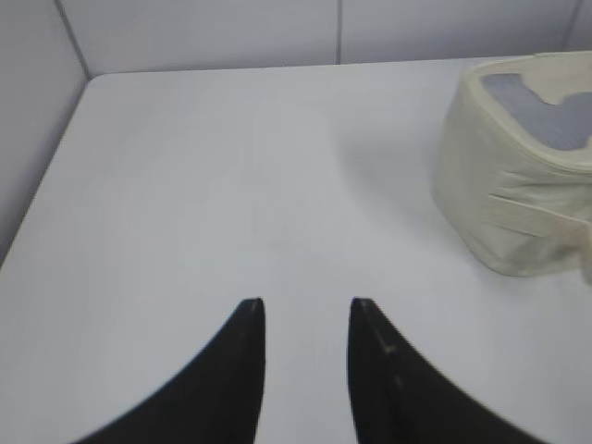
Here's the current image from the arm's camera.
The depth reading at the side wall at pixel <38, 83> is 56.5 centimeters.
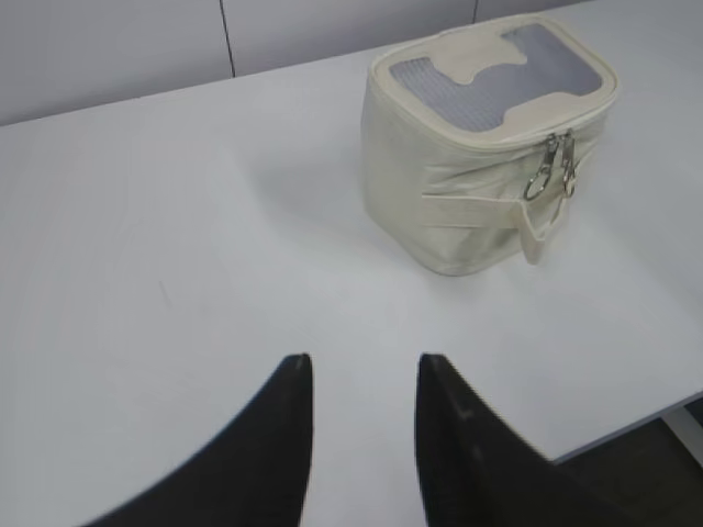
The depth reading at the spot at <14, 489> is 34.4 centimeters.
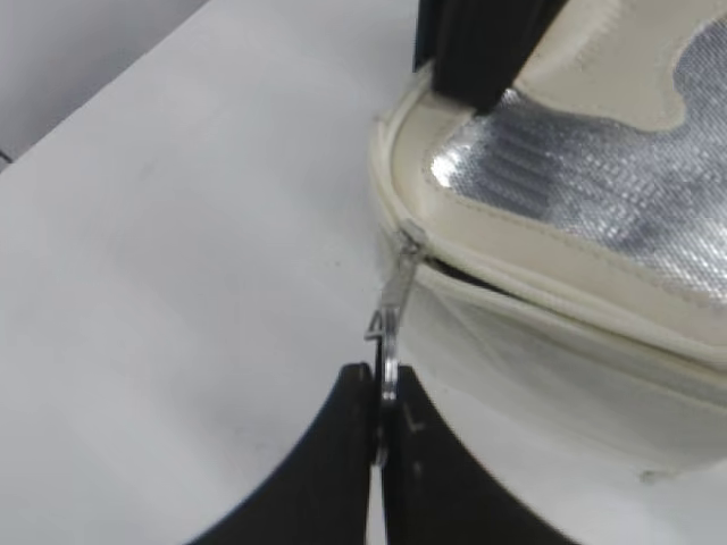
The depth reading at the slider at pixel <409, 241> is 13.8 centimeters.
